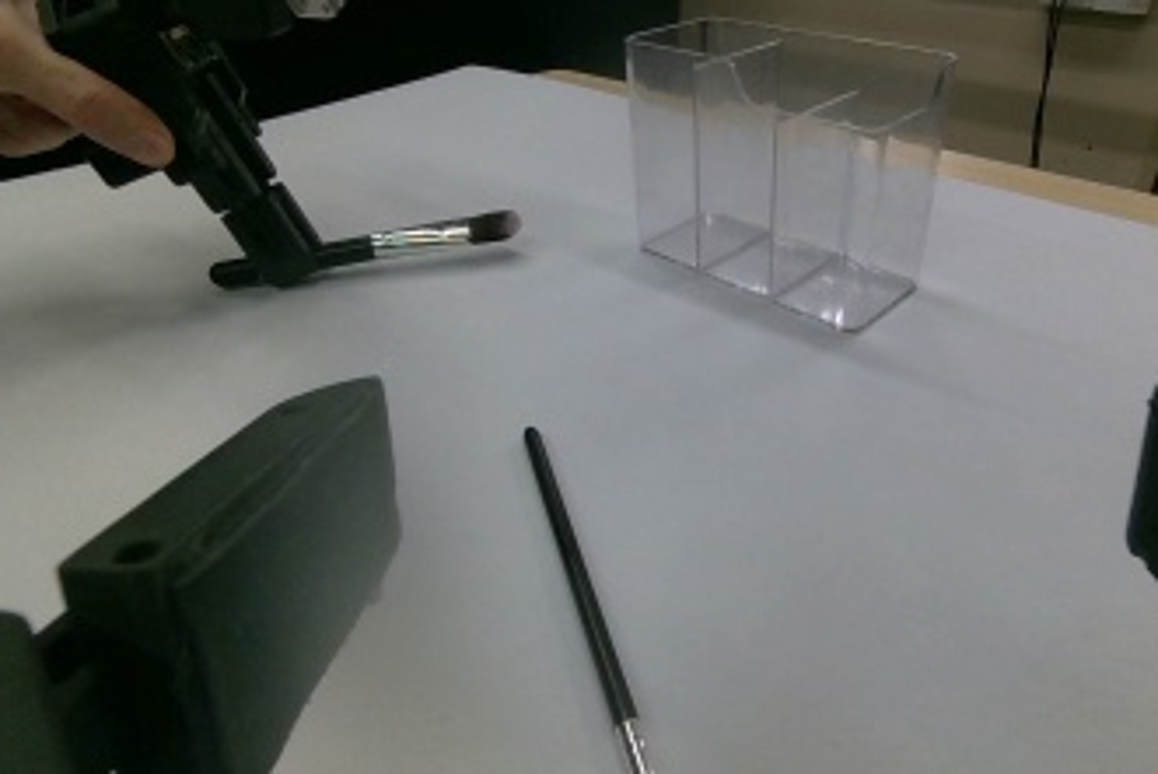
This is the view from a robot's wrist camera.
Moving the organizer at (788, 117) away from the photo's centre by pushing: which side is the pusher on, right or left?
Left.

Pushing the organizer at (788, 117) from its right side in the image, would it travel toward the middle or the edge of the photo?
The middle.

